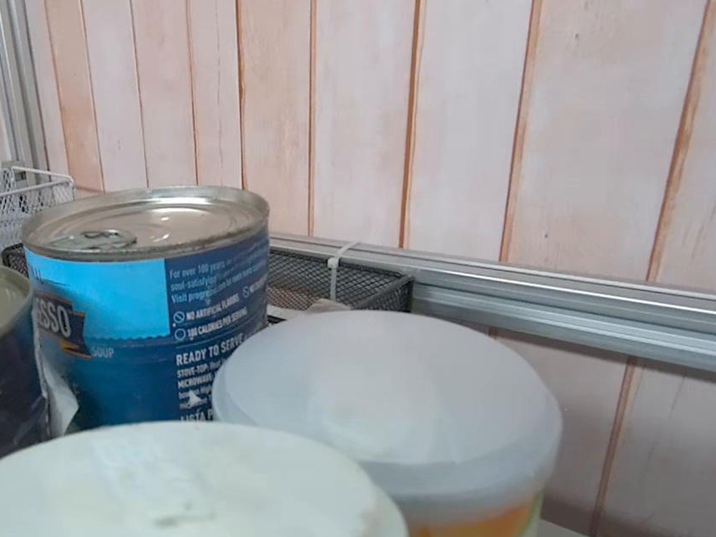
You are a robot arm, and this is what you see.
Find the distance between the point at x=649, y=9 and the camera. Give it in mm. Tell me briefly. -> I'd estimate 362 mm.
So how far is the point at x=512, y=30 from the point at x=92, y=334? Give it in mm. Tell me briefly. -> About 317 mm, straight-line.
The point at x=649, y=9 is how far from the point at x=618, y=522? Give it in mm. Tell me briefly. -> Best guess: 280 mm.
